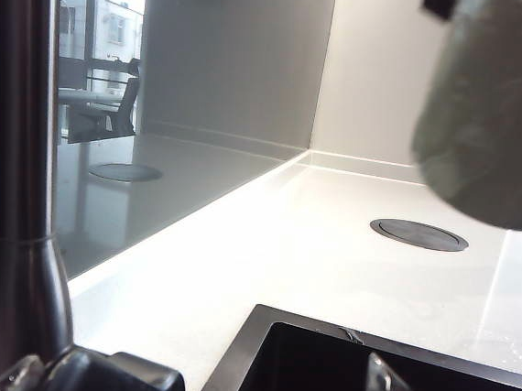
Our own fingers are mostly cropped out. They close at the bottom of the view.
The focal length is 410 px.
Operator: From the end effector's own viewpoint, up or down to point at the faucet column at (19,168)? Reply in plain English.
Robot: Up, toward the faucet column at (19,168).
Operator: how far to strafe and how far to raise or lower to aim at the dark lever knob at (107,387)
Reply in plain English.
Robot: Adjust 30 mm to the left and 24 mm down.
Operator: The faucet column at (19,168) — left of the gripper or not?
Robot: yes
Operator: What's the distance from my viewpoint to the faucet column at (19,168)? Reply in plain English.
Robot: About 160 mm from the camera.
